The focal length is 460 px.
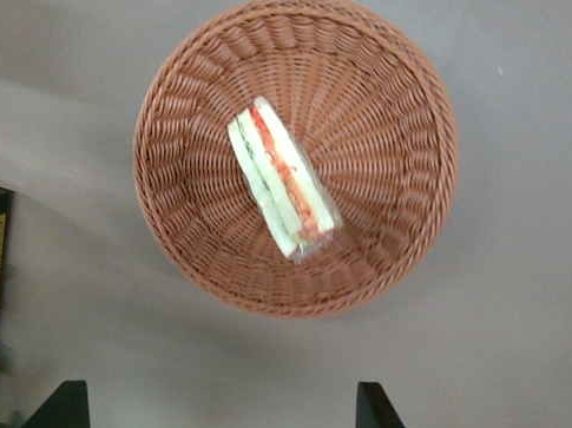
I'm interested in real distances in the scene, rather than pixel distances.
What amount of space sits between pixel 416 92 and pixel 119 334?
0.419 meters

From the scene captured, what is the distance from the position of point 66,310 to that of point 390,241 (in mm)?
383

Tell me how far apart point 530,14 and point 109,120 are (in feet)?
1.344

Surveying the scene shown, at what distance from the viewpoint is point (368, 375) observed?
0.535 m

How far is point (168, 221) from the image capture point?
0.447 meters

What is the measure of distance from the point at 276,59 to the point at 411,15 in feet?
0.420

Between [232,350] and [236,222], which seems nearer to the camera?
[236,222]

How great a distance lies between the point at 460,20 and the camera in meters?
0.434

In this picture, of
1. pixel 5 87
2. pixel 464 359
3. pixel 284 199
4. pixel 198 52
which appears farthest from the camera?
pixel 464 359

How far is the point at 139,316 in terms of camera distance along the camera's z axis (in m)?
0.525

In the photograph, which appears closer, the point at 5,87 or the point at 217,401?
the point at 5,87

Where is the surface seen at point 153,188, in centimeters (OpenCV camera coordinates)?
(-12.7, -2.5, 43.5)

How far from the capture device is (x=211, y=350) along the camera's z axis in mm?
534

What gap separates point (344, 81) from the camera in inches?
17.20

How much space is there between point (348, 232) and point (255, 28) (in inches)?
8.41

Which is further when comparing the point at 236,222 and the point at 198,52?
the point at 236,222

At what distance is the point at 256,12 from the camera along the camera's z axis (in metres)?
0.384

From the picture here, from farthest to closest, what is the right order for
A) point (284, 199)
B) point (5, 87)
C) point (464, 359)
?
1. point (464, 359)
2. point (5, 87)
3. point (284, 199)

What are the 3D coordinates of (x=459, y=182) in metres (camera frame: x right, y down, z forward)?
(0.174, -0.031, 0.472)

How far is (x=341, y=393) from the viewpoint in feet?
1.780

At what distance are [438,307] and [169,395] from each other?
340 mm

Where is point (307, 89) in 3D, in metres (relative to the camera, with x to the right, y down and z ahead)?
(0.019, -0.117, 0.439)

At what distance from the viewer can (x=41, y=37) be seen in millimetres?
448
